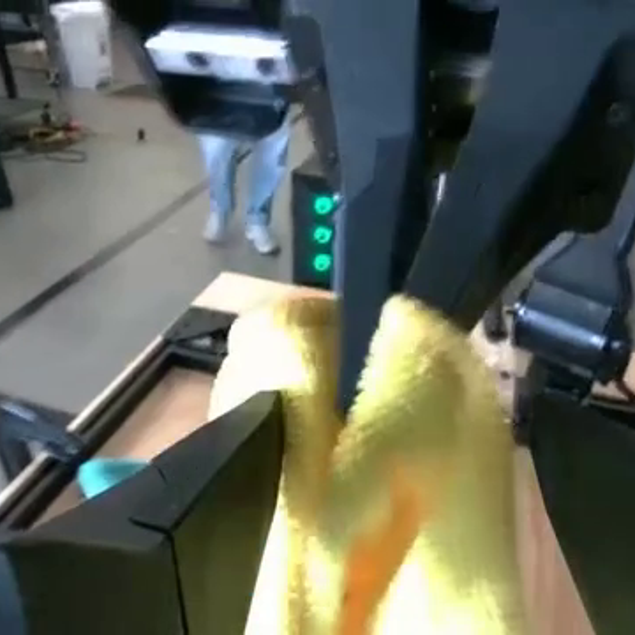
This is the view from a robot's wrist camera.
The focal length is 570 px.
Determine how far the end effector tips are from the yellow cloth at pixel [390, 538]. No need to be exact. Tell me briefly.
Answer: 2 cm away.
